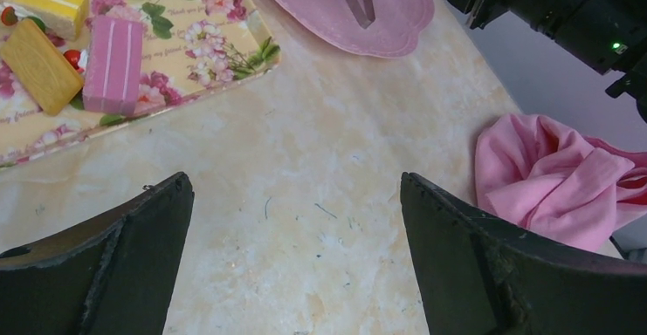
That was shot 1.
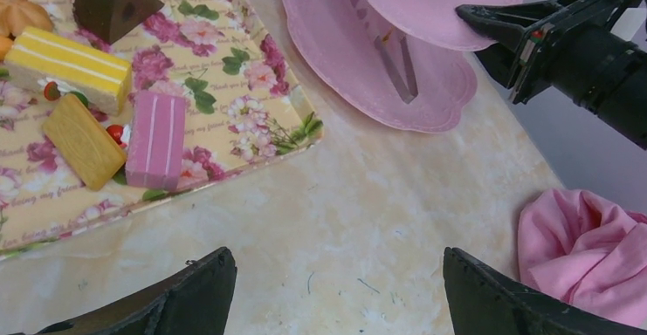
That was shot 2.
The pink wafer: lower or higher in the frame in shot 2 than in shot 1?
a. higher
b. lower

b

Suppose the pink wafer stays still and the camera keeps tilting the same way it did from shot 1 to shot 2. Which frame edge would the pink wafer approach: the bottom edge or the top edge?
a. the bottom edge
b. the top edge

a

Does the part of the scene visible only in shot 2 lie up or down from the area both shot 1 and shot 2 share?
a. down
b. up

b

